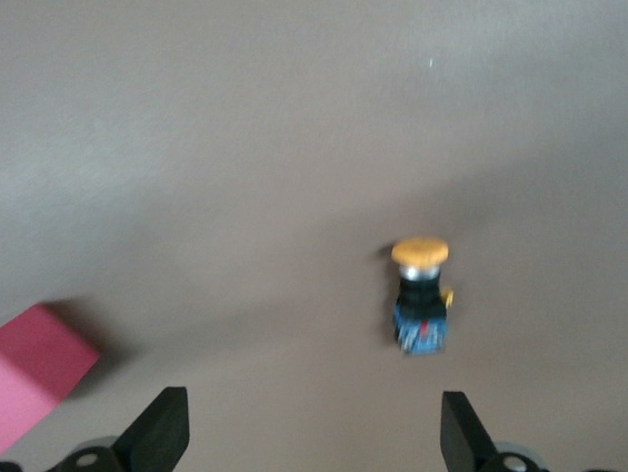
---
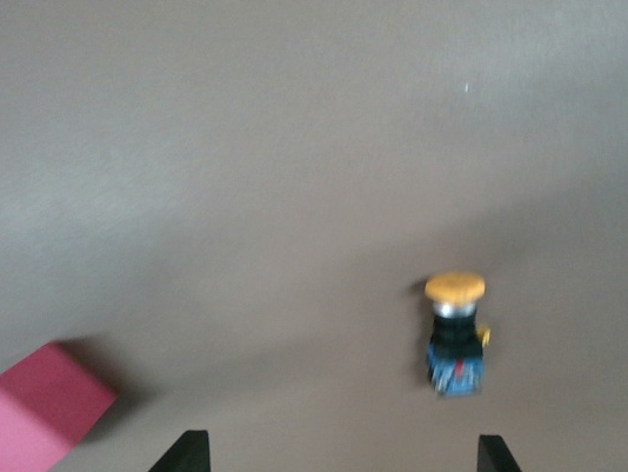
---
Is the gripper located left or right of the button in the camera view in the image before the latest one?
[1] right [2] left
[2] left
